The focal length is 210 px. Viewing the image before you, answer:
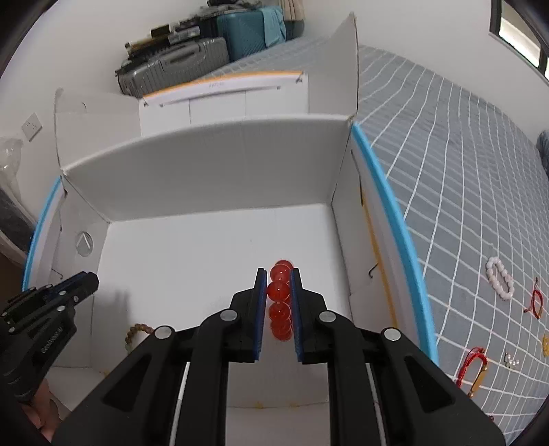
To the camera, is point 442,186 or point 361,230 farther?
point 442,186

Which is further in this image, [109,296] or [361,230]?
[109,296]

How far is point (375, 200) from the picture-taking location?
13.0 centimetres

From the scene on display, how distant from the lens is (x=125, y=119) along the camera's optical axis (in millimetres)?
281

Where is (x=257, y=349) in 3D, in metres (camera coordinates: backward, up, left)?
(-0.064, -0.044, 0.008)

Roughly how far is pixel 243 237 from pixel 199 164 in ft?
0.31

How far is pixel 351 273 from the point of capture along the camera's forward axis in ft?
0.63

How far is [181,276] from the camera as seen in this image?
0.695 ft

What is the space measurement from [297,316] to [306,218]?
0.17 m

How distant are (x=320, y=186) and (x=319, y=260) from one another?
8.0cm

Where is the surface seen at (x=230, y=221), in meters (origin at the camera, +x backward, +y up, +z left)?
(-0.246, 0.003, 0.059)

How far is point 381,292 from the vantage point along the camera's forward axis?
0.418ft

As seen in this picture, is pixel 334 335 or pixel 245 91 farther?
pixel 245 91

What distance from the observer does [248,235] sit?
9.29 inches

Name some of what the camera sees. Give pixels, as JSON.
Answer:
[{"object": "white bead bracelet", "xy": [500, 279]}, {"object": "grey checked bedspread", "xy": [463, 171]}, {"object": "red bead bracelet", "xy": [280, 294]}]

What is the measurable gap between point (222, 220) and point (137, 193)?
0.11 m

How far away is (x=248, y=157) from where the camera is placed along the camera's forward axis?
7.37 inches

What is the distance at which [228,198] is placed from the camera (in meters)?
0.23
